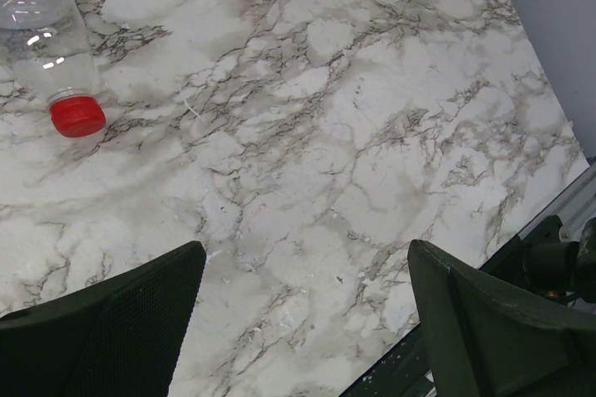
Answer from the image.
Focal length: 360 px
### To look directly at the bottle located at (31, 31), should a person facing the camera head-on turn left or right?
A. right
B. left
A

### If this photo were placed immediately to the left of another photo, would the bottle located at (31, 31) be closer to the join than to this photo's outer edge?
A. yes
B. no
B

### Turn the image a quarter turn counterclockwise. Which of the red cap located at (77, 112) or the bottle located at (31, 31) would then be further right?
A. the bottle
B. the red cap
B

